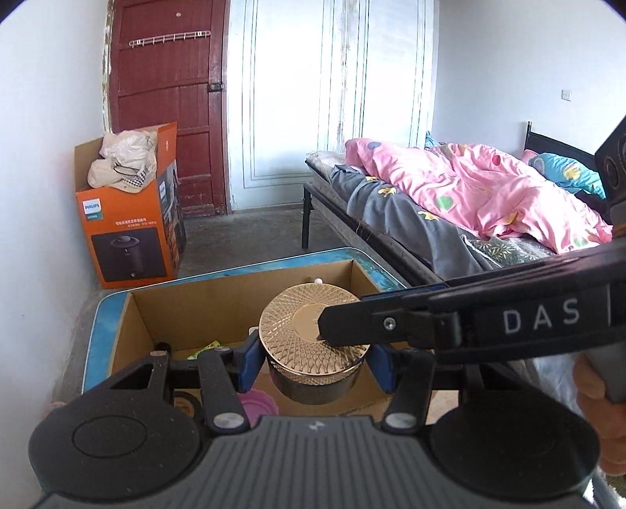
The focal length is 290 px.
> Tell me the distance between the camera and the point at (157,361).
about 84 mm
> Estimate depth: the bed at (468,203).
about 757 mm
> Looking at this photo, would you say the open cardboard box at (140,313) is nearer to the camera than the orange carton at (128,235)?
yep
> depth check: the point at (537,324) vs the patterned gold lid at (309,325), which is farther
the patterned gold lid at (309,325)
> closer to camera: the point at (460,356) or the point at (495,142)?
the point at (460,356)
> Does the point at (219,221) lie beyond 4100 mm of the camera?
nope
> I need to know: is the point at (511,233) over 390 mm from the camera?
yep
